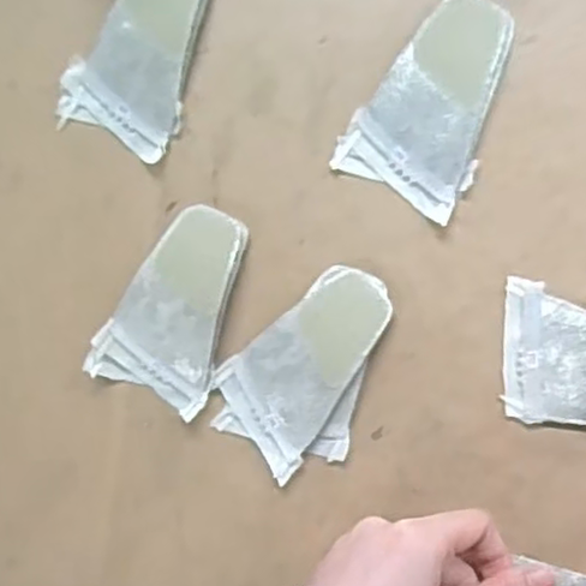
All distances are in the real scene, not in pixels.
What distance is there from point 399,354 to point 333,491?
0.072 metres

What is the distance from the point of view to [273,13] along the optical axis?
420 mm

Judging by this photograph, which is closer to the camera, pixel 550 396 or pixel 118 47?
pixel 550 396

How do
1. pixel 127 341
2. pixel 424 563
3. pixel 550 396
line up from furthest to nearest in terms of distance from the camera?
1. pixel 127 341
2. pixel 550 396
3. pixel 424 563

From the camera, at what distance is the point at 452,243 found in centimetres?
38.5

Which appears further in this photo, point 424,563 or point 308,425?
point 308,425

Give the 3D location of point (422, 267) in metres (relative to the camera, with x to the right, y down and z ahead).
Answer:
(0.061, -0.011, 0.386)

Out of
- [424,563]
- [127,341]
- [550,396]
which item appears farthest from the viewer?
[127,341]

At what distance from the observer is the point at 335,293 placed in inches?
15.07

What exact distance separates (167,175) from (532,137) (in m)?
0.176

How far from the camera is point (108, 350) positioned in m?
0.404

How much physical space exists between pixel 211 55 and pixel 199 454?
19.5 cm

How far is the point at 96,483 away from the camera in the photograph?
1.316ft

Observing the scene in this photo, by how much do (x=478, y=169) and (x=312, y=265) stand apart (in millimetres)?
89

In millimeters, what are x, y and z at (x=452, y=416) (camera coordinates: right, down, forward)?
(75, 58, 373)

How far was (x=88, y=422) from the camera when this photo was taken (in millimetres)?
408

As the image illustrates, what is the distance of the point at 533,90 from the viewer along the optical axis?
1.275 ft

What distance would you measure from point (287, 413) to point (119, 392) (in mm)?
89

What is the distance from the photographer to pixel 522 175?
15.09 inches

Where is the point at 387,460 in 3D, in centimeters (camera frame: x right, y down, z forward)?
(4.5, 7.9, 37.5)

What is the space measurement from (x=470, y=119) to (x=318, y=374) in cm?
13.5

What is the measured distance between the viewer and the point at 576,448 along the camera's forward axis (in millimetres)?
359
